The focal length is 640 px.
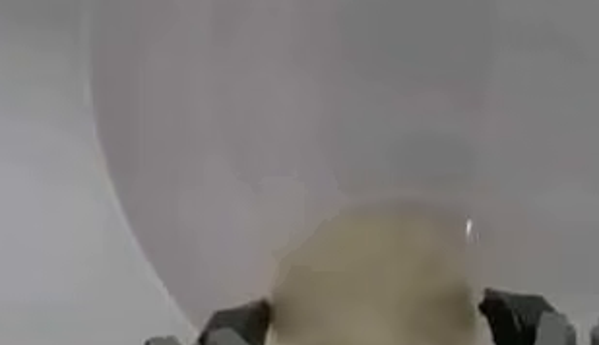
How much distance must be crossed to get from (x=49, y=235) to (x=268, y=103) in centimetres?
10.1

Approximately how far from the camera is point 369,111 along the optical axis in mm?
251

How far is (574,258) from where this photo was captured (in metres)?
0.25

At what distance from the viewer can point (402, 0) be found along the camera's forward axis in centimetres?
24.8

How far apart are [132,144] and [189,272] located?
54 millimetres

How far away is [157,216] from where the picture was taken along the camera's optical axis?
255 millimetres

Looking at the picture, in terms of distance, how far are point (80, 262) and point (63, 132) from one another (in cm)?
5.2

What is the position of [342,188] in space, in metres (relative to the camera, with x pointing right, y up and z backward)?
(0.017, -0.007, -0.253)

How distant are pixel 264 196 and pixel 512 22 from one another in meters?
0.12

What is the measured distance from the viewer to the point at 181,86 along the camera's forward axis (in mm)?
250

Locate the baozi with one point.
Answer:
(371, 282)

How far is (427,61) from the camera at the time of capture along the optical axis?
0.25 meters

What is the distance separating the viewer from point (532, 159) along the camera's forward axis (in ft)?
0.82

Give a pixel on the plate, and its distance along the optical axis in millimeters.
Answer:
[497, 30], 247 millimeters

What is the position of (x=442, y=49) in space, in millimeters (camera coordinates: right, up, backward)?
(57, 48, -248)

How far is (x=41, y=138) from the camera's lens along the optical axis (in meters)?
0.26
